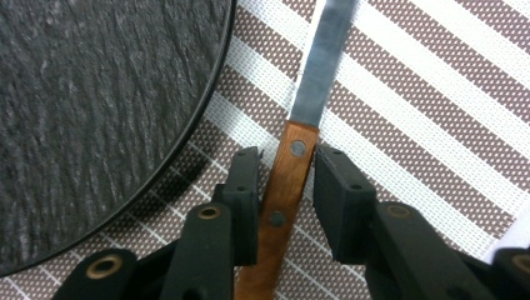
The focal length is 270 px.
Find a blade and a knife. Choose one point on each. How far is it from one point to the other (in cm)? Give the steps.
Blade: at (316, 79), depth ≈ 11.0 cm
Knife: at (258, 276), depth ≈ 9.3 cm
Gap across the image ≈ 7.6 cm
Depth gap = 11.0 - 9.3 = 1.7 cm
Total distance = √(gap across the image² + depth gap²) = √(7.6² + 1.7²) = 7.8 cm
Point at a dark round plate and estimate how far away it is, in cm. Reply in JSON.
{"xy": [111, 63], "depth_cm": 10.4}
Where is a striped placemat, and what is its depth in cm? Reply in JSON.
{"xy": [428, 114], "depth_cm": 11.2}
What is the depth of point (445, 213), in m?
0.111
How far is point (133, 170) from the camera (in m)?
0.098
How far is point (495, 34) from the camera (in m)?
0.112
